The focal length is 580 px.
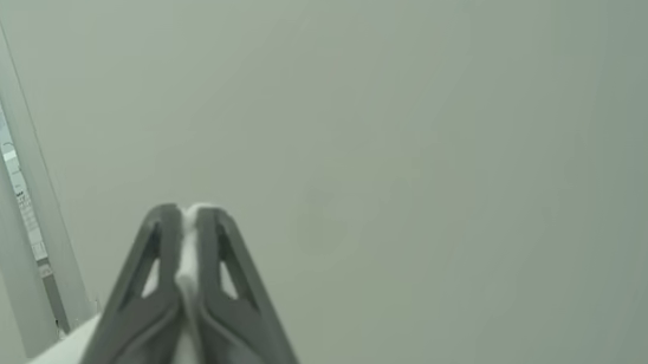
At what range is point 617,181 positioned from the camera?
59.8 centimetres

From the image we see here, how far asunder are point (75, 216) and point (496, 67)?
43.3 centimetres

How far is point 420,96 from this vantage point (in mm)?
589

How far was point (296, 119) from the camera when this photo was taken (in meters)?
0.582

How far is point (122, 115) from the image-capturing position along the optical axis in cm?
57.2

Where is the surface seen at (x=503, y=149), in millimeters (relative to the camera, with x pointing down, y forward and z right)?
(-30, 592, 159)

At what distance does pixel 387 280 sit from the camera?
22.94 inches

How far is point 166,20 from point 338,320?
0.344 m

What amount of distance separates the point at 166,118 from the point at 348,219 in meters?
0.205

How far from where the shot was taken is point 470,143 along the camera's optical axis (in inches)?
23.26

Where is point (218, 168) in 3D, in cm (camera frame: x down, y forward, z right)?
(-1.3, 57.6, -10.4)

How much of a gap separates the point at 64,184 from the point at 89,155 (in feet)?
0.135

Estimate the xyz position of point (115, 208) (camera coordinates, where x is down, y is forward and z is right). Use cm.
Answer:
(2.8, 56.9, -21.0)

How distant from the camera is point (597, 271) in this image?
0.594m

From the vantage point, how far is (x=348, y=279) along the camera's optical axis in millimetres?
581

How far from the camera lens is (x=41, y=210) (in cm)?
56.0

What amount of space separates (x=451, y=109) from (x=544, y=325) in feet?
0.697

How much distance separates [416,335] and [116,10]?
0.437 meters
